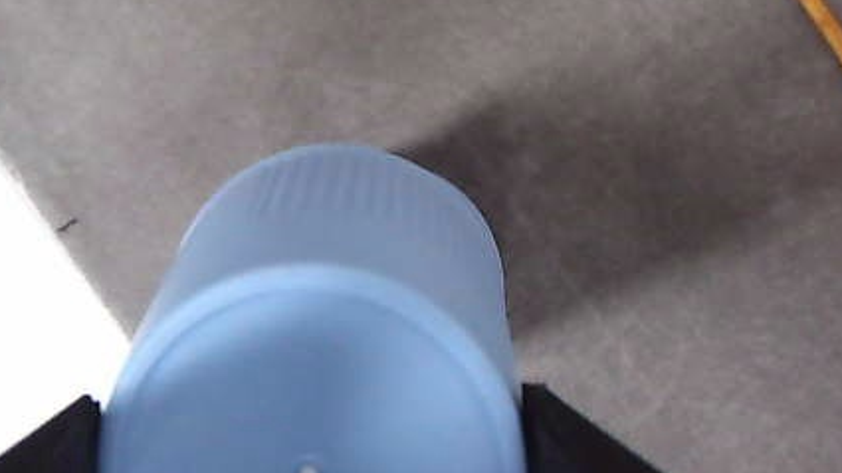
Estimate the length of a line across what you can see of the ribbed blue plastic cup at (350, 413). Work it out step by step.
Real span ≈ 5.6 cm
Endpoints: (105, 413), (518, 413)
Span in pixels = 518 - 105 = 413 px
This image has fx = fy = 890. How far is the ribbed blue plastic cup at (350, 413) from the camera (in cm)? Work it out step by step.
Distance = focal length × real span / span in pixels = 890 × 5.6 / 413 = 12.1 cm
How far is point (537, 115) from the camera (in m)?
0.309
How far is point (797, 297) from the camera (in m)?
0.302
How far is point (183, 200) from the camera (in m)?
0.331
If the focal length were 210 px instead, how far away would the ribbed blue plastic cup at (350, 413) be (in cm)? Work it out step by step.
Distance = focal length × real span / span in pixels = 210 × 5.6 / 413 = 2.8 cm
